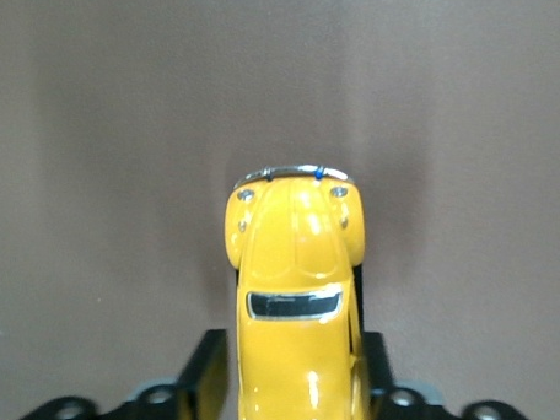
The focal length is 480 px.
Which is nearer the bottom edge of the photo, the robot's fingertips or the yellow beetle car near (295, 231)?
the robot's fingertips
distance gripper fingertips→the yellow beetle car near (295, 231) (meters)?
0.049 m
